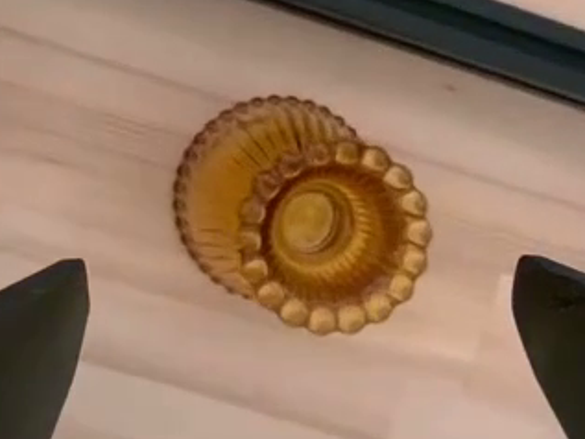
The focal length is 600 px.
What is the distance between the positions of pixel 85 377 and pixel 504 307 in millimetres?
148

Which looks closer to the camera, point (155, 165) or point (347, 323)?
point (347, 323)

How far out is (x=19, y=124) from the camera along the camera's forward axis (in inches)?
7.45

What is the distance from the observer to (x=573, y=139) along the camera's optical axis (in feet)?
0.71

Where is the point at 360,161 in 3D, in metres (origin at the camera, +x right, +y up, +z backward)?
(0.013, 0.011, -0.116)

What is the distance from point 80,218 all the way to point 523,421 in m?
0.17

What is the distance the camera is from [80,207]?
0.20 meters

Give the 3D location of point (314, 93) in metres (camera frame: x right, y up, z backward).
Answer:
(0.007, 0.043, -0.202)

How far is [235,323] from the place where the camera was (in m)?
0.21

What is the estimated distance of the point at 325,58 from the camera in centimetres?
20.1

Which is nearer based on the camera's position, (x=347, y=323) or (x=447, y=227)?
(x=347, y=323)

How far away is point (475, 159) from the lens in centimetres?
21.3

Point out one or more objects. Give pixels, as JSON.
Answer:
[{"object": "ribbed amber-orange glass holder", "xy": [305, 216]}]

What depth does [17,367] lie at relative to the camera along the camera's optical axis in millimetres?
78

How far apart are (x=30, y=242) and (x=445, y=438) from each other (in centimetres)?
16.1

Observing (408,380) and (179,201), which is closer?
(179,201)

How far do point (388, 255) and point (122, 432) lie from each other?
132mm

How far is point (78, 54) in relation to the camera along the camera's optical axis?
18.9 centimetres
